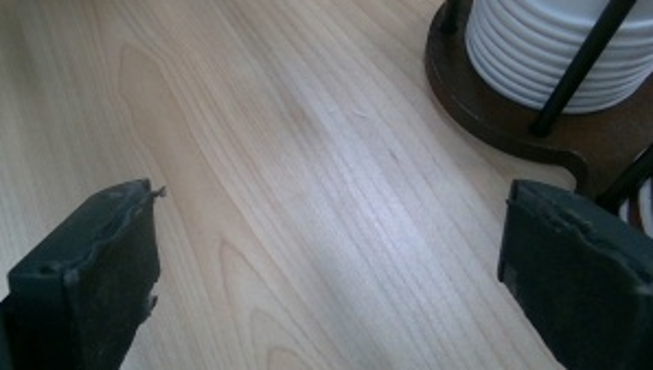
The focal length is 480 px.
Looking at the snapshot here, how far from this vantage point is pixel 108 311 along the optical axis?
73mm

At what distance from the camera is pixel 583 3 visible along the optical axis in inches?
6.21

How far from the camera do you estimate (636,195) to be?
16.5 centimetres

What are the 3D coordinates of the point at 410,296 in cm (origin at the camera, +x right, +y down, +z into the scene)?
(3.0, 4.1, 17.7)

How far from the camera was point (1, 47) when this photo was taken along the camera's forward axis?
24.5cm

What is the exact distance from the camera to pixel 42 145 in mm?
213

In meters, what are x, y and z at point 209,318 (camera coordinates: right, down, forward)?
(-0.044, 0.050, 0.174)

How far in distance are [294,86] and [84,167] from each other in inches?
4.07

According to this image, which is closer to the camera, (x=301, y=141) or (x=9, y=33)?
(x=301, y=141)

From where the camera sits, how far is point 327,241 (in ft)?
0.62

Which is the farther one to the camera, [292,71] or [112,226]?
[292,71]

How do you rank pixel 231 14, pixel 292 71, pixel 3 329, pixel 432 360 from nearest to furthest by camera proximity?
1. pixel 3 329
2. pixel 432 360
3. pixel 292 71
4. pixel 231 14

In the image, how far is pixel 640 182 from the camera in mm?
161

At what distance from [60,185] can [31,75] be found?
7.3 cm

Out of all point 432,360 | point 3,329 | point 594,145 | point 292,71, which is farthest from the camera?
point 292,71

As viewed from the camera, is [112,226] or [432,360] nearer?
[112,226]

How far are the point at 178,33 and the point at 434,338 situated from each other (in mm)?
192

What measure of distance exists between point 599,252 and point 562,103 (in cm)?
12.3

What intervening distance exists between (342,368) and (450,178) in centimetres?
8.7

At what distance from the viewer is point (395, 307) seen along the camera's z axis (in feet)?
0.57

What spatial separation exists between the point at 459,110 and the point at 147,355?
158mm

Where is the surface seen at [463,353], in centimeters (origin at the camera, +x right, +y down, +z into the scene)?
(4.7, 5.8, 16.7)

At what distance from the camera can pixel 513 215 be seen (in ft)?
0.31
